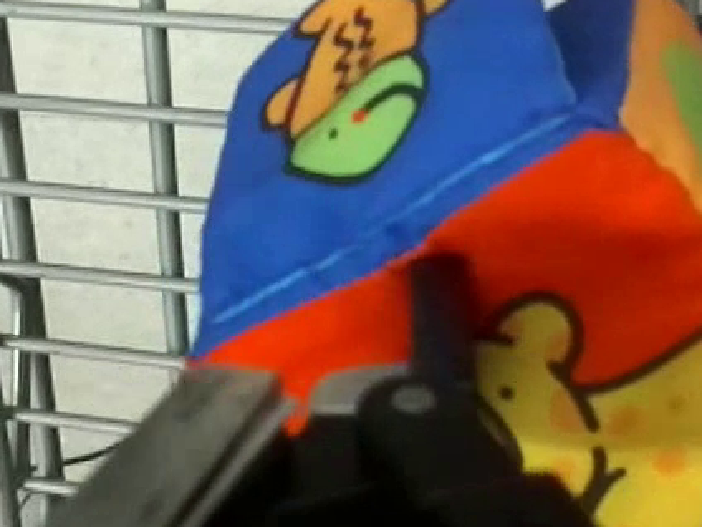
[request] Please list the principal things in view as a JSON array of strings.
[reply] ["colourful fabric item with printed animals", "metal wire grid", "gripper"]
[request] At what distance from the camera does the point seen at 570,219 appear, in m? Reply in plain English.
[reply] It's roughly 0.152 m from the lens.
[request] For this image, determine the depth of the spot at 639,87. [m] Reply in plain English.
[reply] It's roughly 0.155 m from the lens.
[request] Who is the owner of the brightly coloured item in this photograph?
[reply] The owner cannot be determined from the photograph.
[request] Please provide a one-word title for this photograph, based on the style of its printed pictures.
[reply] Cartoons
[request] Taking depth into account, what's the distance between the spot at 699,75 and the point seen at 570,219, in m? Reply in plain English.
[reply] Around 0.040 m.
